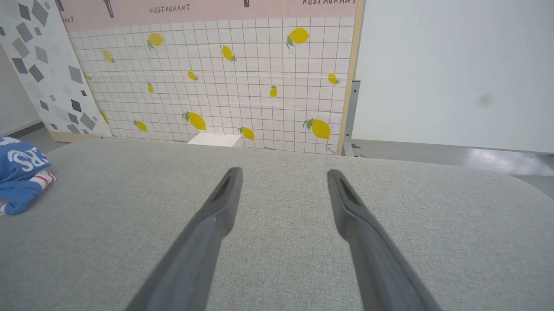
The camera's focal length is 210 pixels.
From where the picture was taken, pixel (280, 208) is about 11.7 inches away.
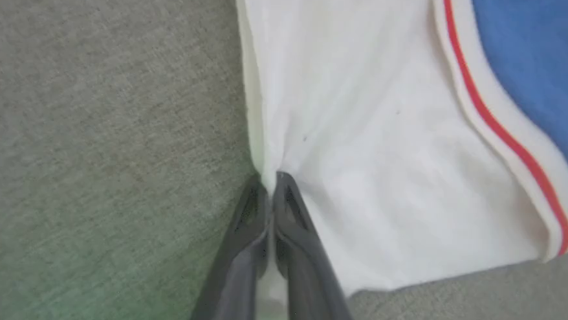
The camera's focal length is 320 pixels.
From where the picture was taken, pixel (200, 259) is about 3.3 inches away.
